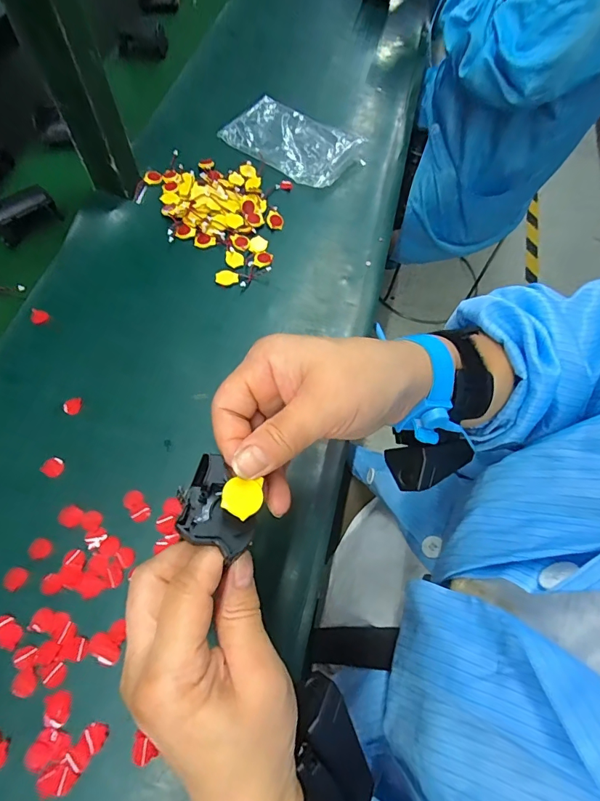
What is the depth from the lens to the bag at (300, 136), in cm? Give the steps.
Edges: (243, 112), (364, 164)
True span across the line of sight: about 18.0 cm
Span in the image = sqrt((364 - 243)^2 + (164 - 112)^2) = 132 px
Focal length: about 420 px
Depth = focal length * true span / span in the image = 420 * 18.0 / 132 = 57.3 cm
